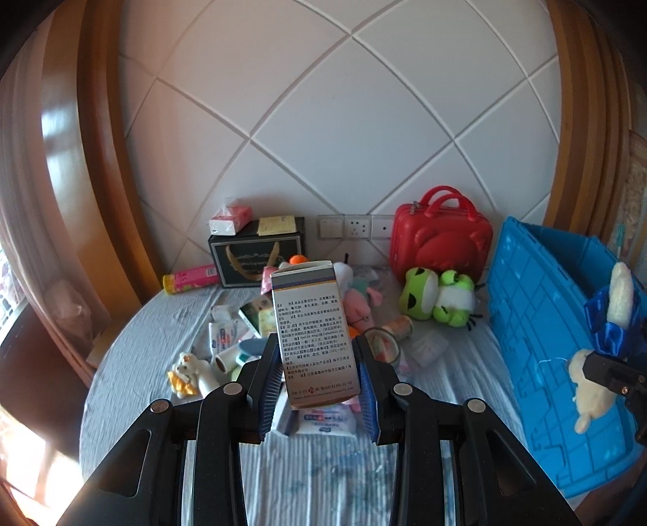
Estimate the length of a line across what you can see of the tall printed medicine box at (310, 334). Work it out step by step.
True size ≈ 3.0 cm
Opposite edges: (279, 341), (348, 327)
Size in the image = √((348 − 279)² + (341 − 327)²) = 70 px
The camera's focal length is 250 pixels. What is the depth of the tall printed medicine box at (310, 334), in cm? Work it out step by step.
Depth = focal length × true size / size in the image = 250 × 3.0 / 70 = 10.7 cm
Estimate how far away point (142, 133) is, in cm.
57.6
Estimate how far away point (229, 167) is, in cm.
67.5
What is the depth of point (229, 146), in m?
0.634
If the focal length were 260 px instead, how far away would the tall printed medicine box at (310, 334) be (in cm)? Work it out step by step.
Depth = focal length × true size / size in the image = 260 × 3.0 / 70 = 11.1 cm
